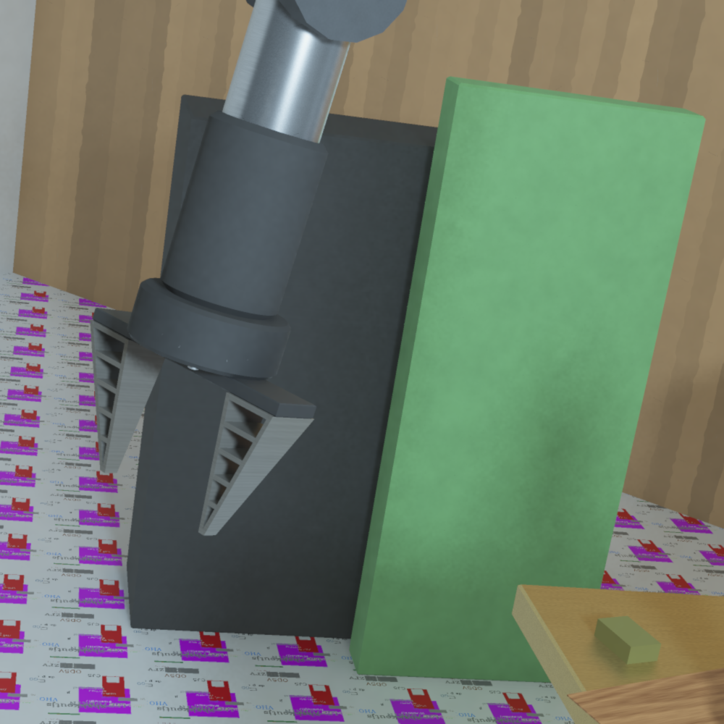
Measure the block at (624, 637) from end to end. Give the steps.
Actual size ≈ 4.8 cm
Endpoints: (601, 618), (652, 660)
Size in pixels = √((652 - 601)² + (660 - 618)²) = 66 px
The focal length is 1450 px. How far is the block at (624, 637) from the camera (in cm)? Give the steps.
Depth = focal length · actual size / size in pixels = 1450 · 4.8 / 66 = 105.5 cm
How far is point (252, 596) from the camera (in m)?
2.61
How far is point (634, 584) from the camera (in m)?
3.11
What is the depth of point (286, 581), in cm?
261.4
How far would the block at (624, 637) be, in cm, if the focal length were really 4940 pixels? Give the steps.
Depth = focal length · actual size / size in pixels = 4940 · 4.8 / 66 = 359.3 cm
